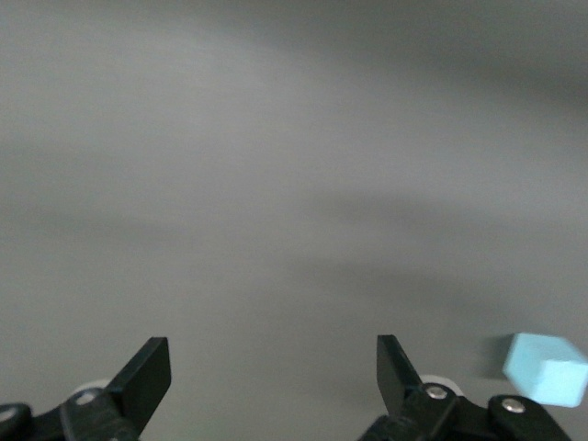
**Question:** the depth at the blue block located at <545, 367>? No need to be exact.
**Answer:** It's roughly 42 cm from the lens.

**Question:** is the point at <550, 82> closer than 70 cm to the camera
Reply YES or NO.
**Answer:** YES.

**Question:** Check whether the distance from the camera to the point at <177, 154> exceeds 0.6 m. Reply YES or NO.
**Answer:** NO.

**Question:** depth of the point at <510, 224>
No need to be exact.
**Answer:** That's 43 cm.

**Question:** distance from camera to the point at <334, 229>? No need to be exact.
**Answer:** About 44 cm.

